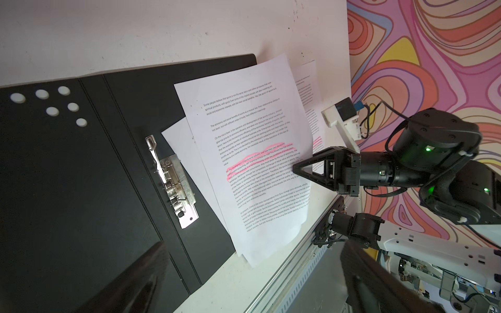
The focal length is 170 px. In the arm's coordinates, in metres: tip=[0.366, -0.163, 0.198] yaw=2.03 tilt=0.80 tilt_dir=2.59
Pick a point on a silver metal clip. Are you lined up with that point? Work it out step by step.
Silver metal clip: pixel (169, 167)
Spot straight below the gripper: (158, 187)
Gap right in the image ≈ 0.015 m
Gap up in the image ≈ 0.023 m
Image right, in the arm's axes = (cos(yaw), sin(yaw)) = (cos(2.03), sin(2.03)) = (-0.443, 0.896)
Image up, in the arm's axes = (-sin(yaw), cos(yaw)) = (-0.896, -0.443)
Move = gap right × image right + gap up × image up = 0.015 × (-0.443, 0.896) + 0.023 × (-0.896, -0.443) = (-0.027, 0.003) m
New position = tip + move = (0.366, -0.163) + (-0.027, 0.003) = (0.339, -0.160) m
Length of the move = √((-0.027)² + 0.003²) = 0.027 m
Lined up (within 0.02 m)? 0.027 ≥ 0.02, so no
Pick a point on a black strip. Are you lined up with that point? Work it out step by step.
Black strip: pixel (103, 76)
Spot straight below the gripper: (158, 187)
Gap right in the image ≈ -0.049 m
Gap up in the image ≈ 0.121 m
Image right, in the arm's axes = (cos(yaw), sin(yaw)) = (cos(2.03), sin(2.03)) = (-0.443, 0.896)
Image up, in the arm's axes = (-sin(yaw), cos(yaw)) = (-0.896, -0.443)
Move = gap right × image right + gap up × image up = -0.049 × (-0.443, 0.896) + 0.121 × (-0.896, -0.443) = (-0.087, -0.098) m
New position = tip + move = (0.366, -0.163) + (-0.087, -0.098) = (0.279, -0.261) m
Length of the move = √((-0.087)² + (-0.098)²) = 0.131 m
Lined up (within 0.02 m)? 0.131 ≥ 0.02, so no
